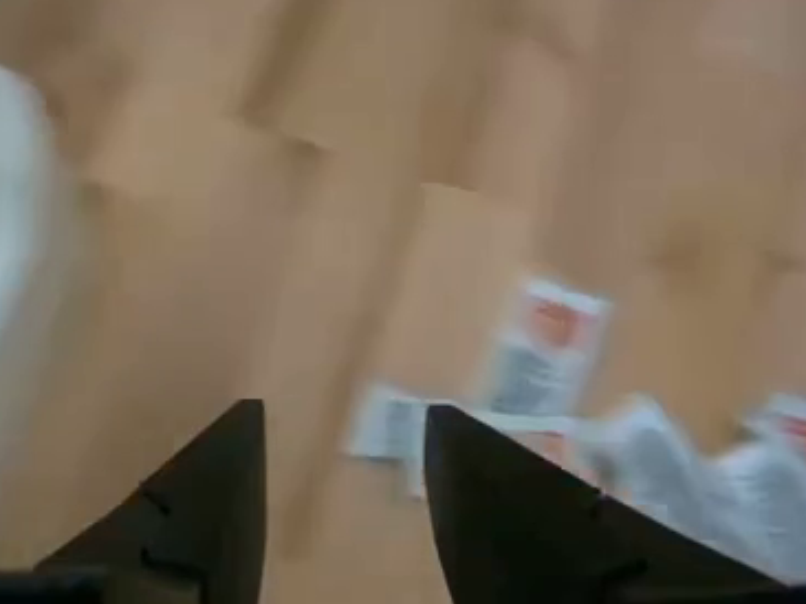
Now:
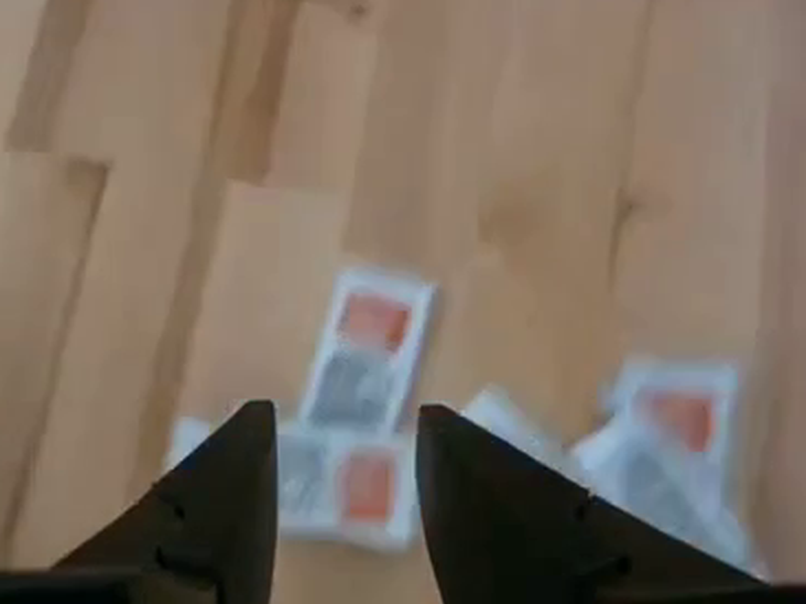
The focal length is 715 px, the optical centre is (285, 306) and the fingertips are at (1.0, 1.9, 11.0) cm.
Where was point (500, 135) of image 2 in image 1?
[676, 182]
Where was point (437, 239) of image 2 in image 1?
[612, 262]
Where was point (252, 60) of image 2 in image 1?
[465, 81]
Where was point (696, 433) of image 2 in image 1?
out of view
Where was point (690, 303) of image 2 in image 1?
out of view
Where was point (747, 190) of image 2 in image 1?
out of view
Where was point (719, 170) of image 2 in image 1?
out of view
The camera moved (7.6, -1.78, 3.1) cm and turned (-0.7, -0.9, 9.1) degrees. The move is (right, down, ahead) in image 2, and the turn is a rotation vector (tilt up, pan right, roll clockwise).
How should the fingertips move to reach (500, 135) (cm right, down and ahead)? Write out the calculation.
In image 1: (676, 182)
Lens distortion: small
Without the rotation = (676, 182) rotated by (0.7, 0.9, -9.1) degrees = (666, 110)
Disparity in x = 666 − 500 = 166 px
Pixels from centre = 666 − 285 = 381 px
Depth = (focal length × move right − pixels from centre × move ahead) ÷ disparity = (715 × 7.6 − 381 × 3.1) ÷ 166 = (5434 − 1181.1) ÷ 166 = 4252.9 ÷ 166 = 25.6 cm
Right of the camera = (x − centre x) × depth ÷ focal length = (500 − 285) × 25.6 ÷ 715 = 7.7 cm
Down from the camera = (y − centre y) × depth ÷ focal length = (135 − 306) × 25.6 ÷ 715 = -6.1 cm
From the fingertips = (right, down, depth) − fingertips = (7.7, -6.1, 25.6) − (1.0, 1.9, 11.0) = (6.7, -8.0, 14.6) cm
Between the fingers? no
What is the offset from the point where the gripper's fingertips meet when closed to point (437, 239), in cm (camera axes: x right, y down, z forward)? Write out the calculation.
In image 1: (612, 262)
Lens distortion: small
Without the rotation = (612, 262) rotated by (0.7, 0.9, -9.1) degrees = (614, 200)
Disparity in x = 614 − 437 = 177 px
Pixels from centre = 614 − 285 = 329 px
Depth = (focal length × move right − pixels from centre × move ahead) ÷ disparity = (715 × 7.6 − 329 × 3.1) ÷ 177 = (5434 − 1019.9) ÷ 177 = 4414.1 ÷ 177 = 24.9 cm
Right of the camera = (x − centre x) × depth ÷ focal length = (437 − 285) × 24.9 ÷ 715 = 5.3 cm
Down from the camera = (y − centre y) × depth ÷ focal length = (239 − 306) × 24.9 ÷ 715 = -2.3 cm
From the fingertips = (right, down, depth) − fingertips = (5.3, -2.3, 24.9) − (1.0, 1.9, 11.0) = (4.3, -4.2, 13.9) cm
Between the fingers? no
